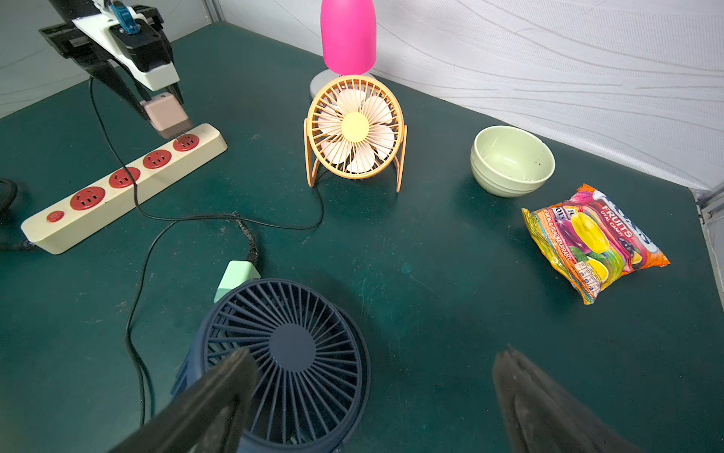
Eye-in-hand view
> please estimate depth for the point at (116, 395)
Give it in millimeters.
248mm from the camera.
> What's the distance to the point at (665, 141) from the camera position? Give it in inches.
Approximately 17.4in.
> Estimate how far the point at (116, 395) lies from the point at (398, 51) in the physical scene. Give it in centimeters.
Approximately 67.5cm.
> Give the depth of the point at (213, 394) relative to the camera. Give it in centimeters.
The point at (213, 394) sits about 6.7cm away.
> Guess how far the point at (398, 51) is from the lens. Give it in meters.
It's 0.563m away.
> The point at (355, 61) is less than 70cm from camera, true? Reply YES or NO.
YES.
